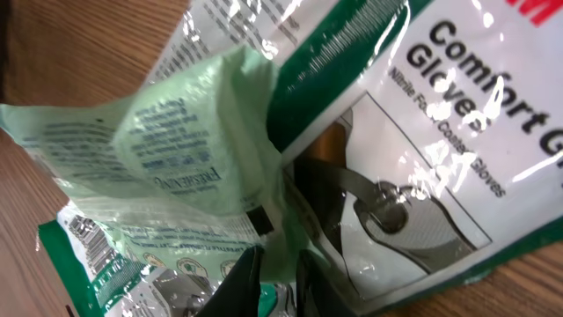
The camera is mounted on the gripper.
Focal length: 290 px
[request] How far across, left or right, is the pale green packet from the jaws (inches)? Leave out the unit. Count right as positive.
[reply] -1.2
[request] Does the barcode at pixel (84, 229) lie closer than 10 inches to the tips of the claw? (yes/no)
[reply] Yes.
[request] please estimate depth for the pale green packet
In inches, please. Leave out the unit.
[reply] 3.0
[request] How far is the pale green packet displaced vertically from the end effector's aim, in the end effector frame (inches)? Leave out the unit. Positive means down.
[reply] -1.6
